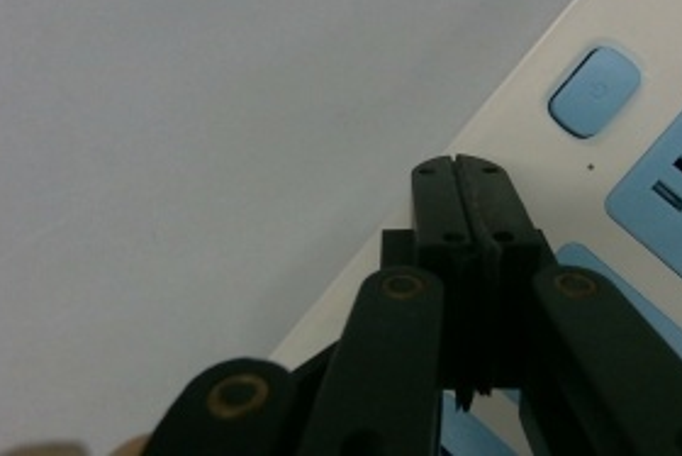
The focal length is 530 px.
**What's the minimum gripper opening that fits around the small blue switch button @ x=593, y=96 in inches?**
0.4

